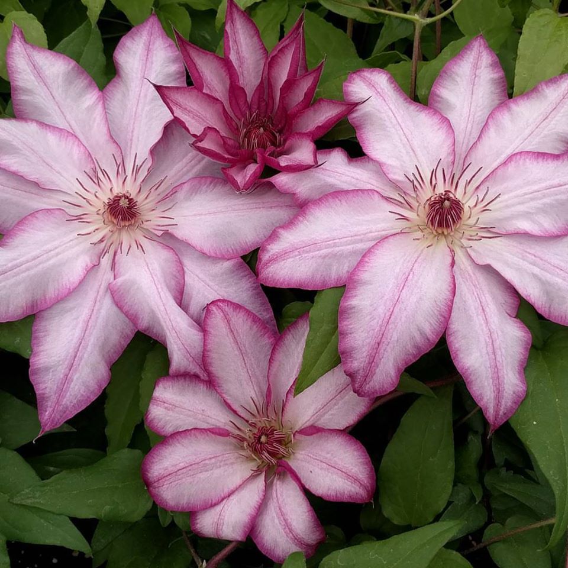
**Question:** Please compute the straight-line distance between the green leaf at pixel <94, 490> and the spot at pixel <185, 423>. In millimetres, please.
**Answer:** about 42 mm

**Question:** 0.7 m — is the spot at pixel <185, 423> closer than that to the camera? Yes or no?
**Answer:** yes

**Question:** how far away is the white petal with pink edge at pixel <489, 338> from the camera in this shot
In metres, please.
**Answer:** about 0.34 m

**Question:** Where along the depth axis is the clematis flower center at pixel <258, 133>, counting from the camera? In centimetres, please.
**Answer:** about 37 cm

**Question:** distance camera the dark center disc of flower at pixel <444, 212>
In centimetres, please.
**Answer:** about 35 cm

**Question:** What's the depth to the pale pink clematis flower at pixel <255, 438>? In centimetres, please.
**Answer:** about 38 cm

